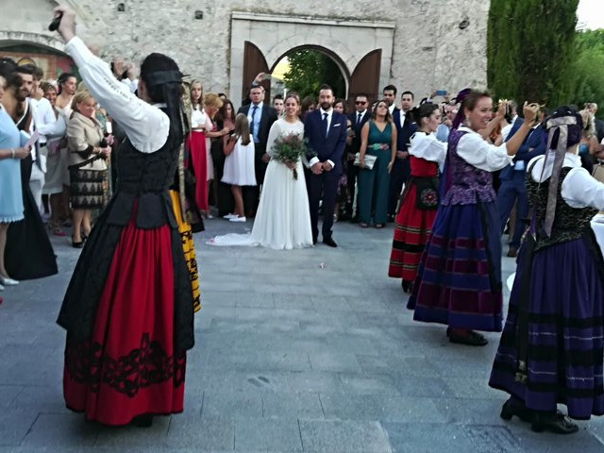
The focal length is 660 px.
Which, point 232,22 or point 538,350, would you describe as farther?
point 232,22

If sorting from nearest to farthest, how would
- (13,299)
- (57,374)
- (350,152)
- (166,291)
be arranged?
(166,291) → (57,374) → (13,299) → (350,152)

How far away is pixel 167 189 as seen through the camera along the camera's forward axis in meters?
3.33

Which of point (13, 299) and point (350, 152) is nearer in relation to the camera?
point (13, 299)

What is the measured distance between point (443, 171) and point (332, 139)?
10.2 feet

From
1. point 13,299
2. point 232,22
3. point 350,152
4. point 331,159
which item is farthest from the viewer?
point 232,22

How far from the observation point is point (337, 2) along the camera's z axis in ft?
50.6

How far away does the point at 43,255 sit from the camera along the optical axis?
6187 millimetres

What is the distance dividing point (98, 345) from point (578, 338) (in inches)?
96.1

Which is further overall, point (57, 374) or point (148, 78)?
point (57, 374)

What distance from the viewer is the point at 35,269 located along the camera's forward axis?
6.10 metres

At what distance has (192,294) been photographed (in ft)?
11.2

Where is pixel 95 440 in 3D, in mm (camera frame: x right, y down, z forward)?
(-1005, 1042, 3209)

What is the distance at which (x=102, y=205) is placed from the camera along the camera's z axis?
24.8 ft

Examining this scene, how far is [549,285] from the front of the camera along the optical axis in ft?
11.7

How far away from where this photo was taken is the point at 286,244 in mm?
8349

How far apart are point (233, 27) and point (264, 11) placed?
831mm

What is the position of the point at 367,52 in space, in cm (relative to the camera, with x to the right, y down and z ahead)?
(156, -414, 1575)

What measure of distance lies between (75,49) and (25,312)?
2.98 meters

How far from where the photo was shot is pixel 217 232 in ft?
29.8

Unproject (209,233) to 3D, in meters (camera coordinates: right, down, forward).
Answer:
(-1.27, 0.10, 8.99)

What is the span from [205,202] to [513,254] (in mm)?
4491

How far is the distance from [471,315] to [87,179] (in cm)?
456
